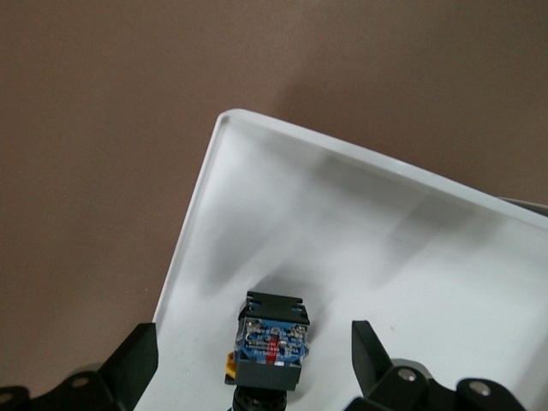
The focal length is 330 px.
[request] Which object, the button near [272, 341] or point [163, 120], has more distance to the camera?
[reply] Point [163, 120].
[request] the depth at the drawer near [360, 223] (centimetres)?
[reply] Approx. 25.2 centimetres.
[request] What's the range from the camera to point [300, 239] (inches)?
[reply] Approx. 9.9 inches.
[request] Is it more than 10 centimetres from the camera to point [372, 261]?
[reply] Yes.
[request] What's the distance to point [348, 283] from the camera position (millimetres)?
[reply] Approx. 260 millimetres.
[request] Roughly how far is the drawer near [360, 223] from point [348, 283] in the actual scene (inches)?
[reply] Approx. 2.0 inches.
